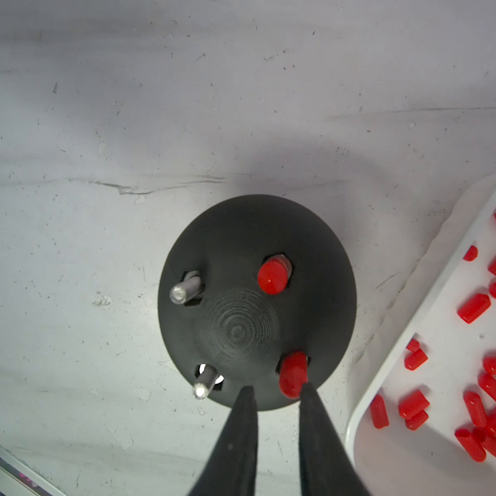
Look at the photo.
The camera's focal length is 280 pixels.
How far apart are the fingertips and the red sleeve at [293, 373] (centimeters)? approximately 1.7 cm
